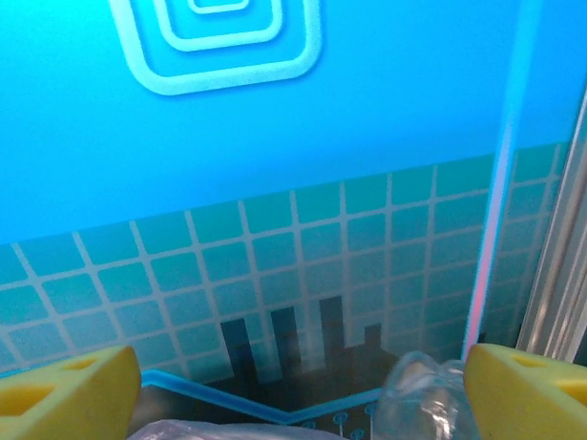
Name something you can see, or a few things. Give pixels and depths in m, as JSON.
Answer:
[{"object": "blue tiled back wall", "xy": [276, 136], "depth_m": 0.249}]

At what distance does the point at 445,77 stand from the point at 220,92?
0.497ft

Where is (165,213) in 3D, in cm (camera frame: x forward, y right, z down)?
(25.7, -8.8, -0.5)

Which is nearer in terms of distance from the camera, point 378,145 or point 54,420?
point 54,420

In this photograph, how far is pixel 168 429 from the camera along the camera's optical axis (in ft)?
0.76

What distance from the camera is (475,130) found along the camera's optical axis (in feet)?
0.91

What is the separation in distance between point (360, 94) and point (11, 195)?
0.753ft

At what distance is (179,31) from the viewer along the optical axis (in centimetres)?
21.1

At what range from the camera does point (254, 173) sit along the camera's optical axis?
258 millimetres

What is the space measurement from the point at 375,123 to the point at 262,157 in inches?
3.21

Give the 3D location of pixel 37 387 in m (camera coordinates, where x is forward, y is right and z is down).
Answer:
(0.070, -0.049, 0.032)

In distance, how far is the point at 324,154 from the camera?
26.2cm

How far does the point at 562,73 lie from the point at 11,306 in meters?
0.43

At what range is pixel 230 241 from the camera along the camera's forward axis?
277 millimetres

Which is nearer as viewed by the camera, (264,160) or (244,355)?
(264,160)

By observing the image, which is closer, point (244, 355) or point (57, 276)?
point (57, 276)

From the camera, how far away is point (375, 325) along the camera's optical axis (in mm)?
350

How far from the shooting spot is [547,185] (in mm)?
315
